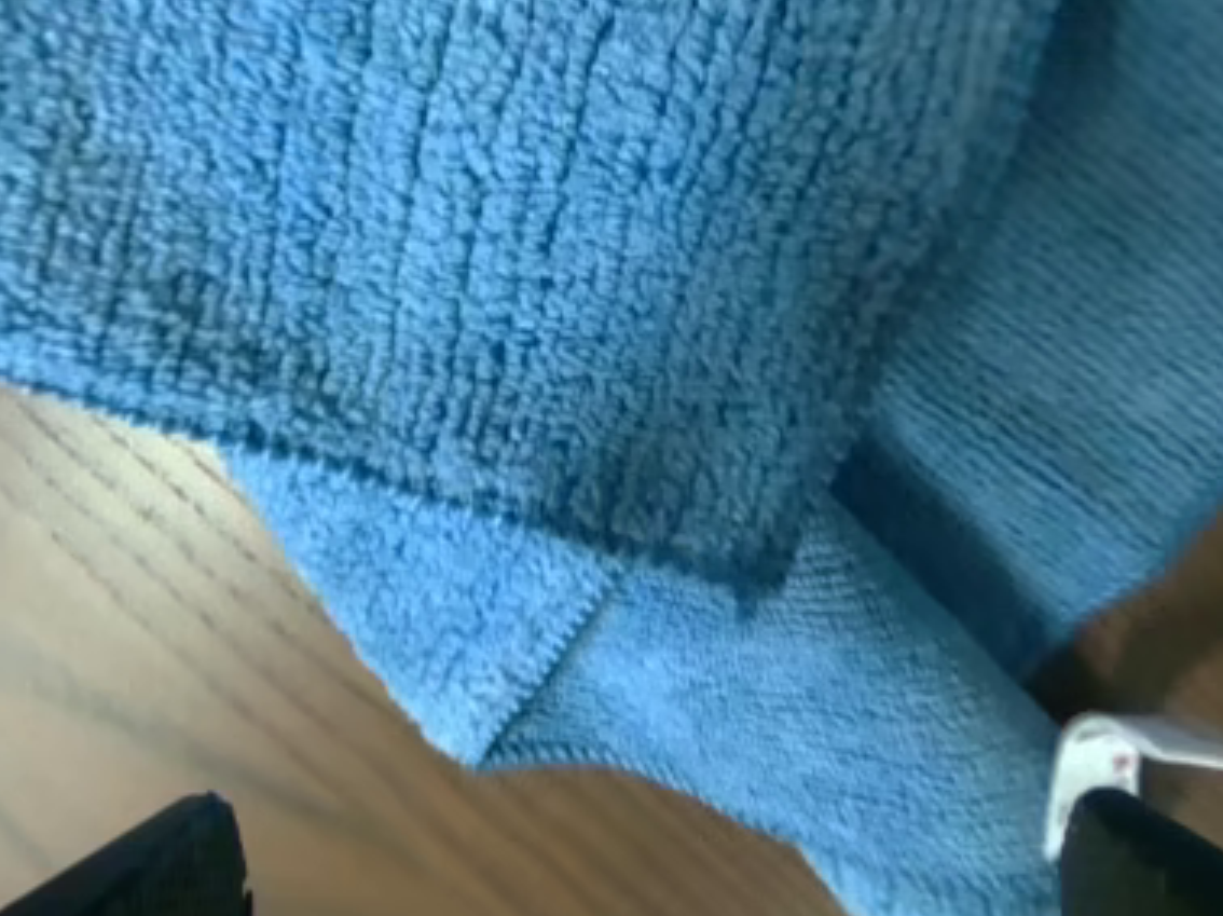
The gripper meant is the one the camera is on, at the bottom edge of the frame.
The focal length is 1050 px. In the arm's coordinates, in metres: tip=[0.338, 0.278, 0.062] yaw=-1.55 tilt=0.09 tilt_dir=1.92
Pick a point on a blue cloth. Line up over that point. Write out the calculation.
Blue cloth: at (464, 212)
Spot straight below the gripper: (673, 575)
Offset right in the image ≈ -0.021 m
Offset up in the image ≈ 0.051 m
Image right, in the arm's axes = (cos(yaw), sin(yaw)) = (cos(-1.55), sin(-1.55)) = (0.021, -1.000)
Image up, in the arm's axes = (-sin(yaw), cos(yaw)) = (1.000, 0.021)
Move = offset right × image right + offset up × image up = -0.021 × (0.021, -1.000) + 0.051 × (1.000, 0.021) = (0.051, 0.022) m
Goal = tip + move = (0.338, 0.278) + (0.051, 0.022) = (0.389, 0.300) m
Length of the move = √(0.051² + 0.022²) = 0.056 m
Already lined up (within 0.02 m)? 0.056 ≥ 0.02, so no
